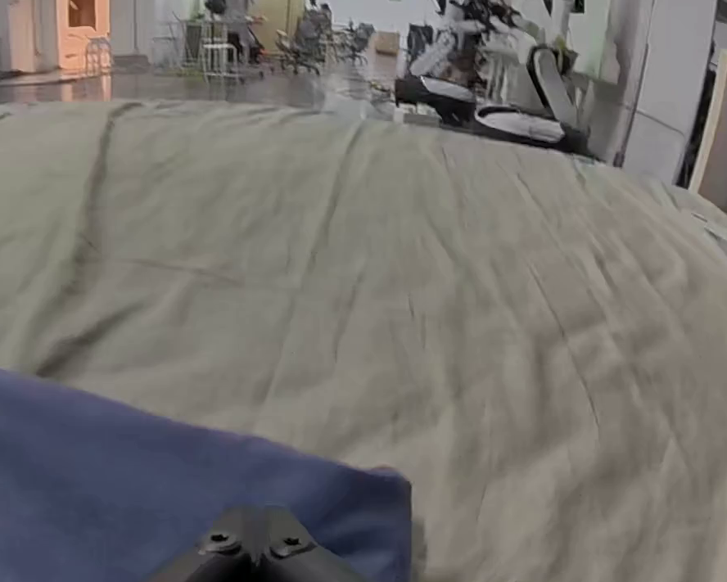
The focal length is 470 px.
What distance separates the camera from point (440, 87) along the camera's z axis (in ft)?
12.379

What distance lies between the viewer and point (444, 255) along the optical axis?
41.8 centimetres

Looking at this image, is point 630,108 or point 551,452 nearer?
point 551,452

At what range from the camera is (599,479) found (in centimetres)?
22.5

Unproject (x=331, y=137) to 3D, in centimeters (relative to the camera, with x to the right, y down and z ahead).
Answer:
(-4.7, -26.2, 76.7)

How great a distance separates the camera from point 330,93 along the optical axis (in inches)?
185.06

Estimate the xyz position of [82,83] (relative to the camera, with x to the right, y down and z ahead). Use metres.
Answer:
(-3.359, -2.689, 4.690)

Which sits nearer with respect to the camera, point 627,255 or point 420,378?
point 420,378

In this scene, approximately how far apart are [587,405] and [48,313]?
0.353 metres

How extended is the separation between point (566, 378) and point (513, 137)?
2675 millimetres

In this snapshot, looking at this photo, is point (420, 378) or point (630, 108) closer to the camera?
point (420, 378)

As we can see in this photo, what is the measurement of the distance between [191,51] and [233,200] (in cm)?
685.1

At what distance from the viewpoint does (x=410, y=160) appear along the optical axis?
27.25 inches

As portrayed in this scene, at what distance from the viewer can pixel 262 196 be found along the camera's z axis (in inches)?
18.77

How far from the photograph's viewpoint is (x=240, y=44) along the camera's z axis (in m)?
5.378

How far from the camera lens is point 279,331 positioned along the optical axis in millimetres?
285

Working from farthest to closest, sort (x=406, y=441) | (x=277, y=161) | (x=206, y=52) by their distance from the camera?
(x=206, y=52)
(x=277, y=161)
(x=406, y=441)

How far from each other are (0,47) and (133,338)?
799.9 cm

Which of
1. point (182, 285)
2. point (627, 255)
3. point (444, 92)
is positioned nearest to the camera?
point (182, 285)

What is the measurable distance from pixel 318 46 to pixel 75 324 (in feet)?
22.772

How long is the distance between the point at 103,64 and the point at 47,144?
6.879 m

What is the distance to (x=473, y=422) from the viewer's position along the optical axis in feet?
0.808

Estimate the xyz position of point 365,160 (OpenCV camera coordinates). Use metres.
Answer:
(0.007, -0.188, 0.658)
